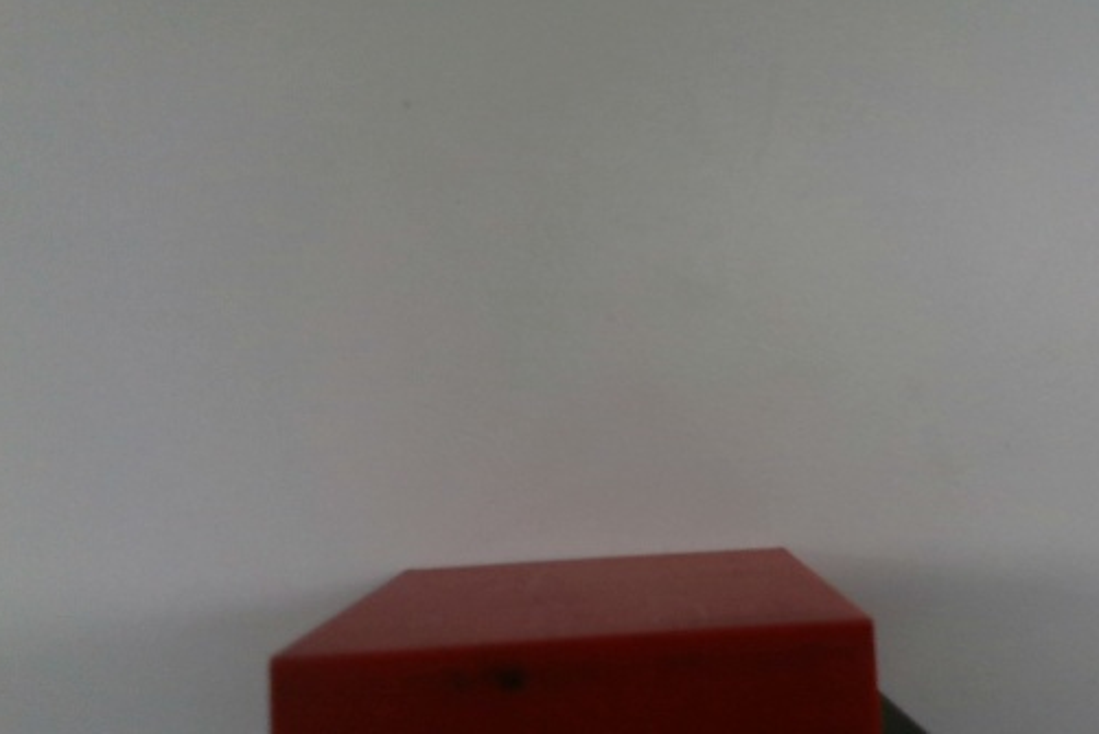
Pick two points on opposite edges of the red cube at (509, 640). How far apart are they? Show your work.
Real span ≈ 4.9 cm
Edges: (296, 640), (874, 640)
Apparent span = 874 - 296 = 578 px
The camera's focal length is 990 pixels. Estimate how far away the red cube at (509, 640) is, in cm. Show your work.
Distance = focal length × real span / apparent span = 990 × 4.9 / 578 = 8.4 cm
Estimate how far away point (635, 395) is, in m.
0.113
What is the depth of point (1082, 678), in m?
0.112
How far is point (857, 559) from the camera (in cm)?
11.2
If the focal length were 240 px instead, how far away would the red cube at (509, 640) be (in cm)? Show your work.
Distance = focal length × real span / apparent span = 240 × 4.9 / 578 = 2.0 cm
